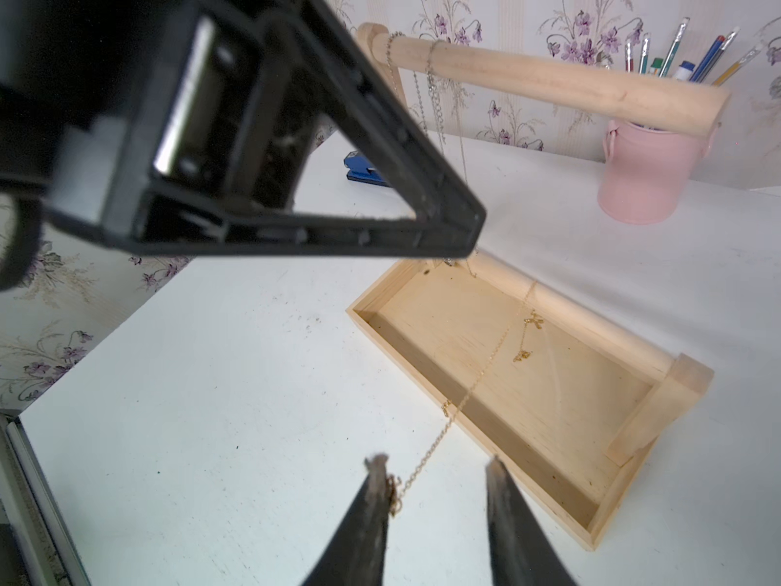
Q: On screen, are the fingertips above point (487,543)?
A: yes
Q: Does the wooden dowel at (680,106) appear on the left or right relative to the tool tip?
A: right
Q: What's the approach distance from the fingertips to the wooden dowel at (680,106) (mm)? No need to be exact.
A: 91
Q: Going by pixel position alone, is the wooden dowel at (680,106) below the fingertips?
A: no
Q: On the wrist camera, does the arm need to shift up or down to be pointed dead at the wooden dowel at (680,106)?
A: up
